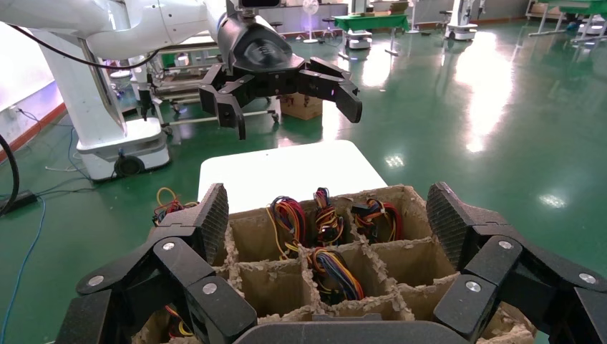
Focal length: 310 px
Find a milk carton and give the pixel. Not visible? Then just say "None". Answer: None
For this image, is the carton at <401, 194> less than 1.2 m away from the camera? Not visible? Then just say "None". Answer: Yes.
